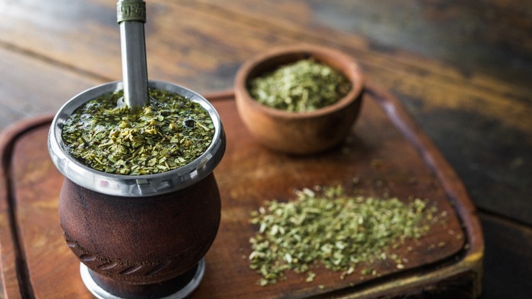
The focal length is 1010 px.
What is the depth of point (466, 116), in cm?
78.4
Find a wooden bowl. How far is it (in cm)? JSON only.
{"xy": [294, 122], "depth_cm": 66.5}
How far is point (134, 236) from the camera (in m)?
0.53
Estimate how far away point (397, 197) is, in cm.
66.2
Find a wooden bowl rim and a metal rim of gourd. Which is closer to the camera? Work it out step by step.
Wooden bowl rim: at (294, 56), depth ~ 73.5 cm
Metal rim of gourd: at (125, 180), depth ~ 50.8 cm
Depths: 50.8 < 73.5
Closer to the camera: metal rim of gourd
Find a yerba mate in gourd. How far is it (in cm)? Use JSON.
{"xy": [138, 134], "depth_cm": 52.9}
